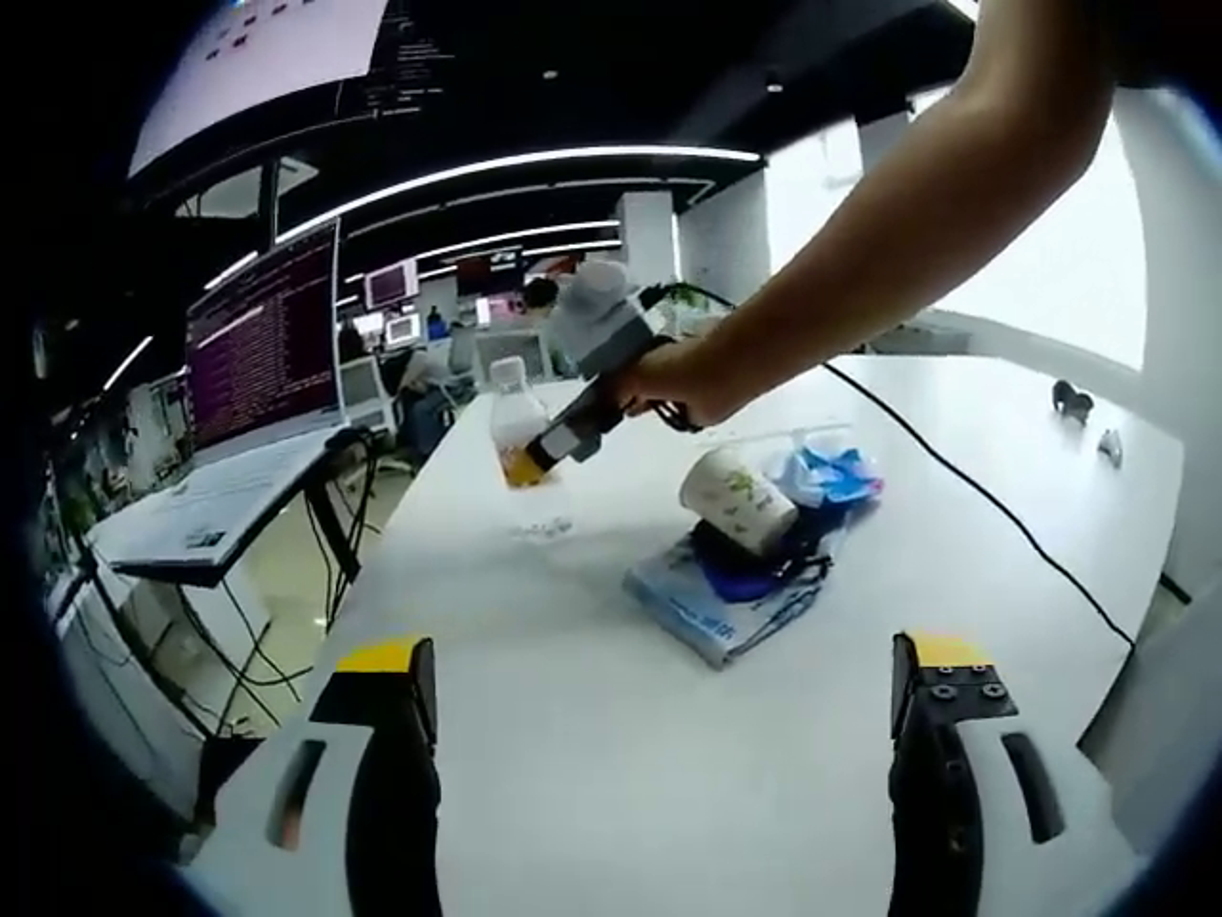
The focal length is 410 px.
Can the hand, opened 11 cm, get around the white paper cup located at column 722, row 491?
yes
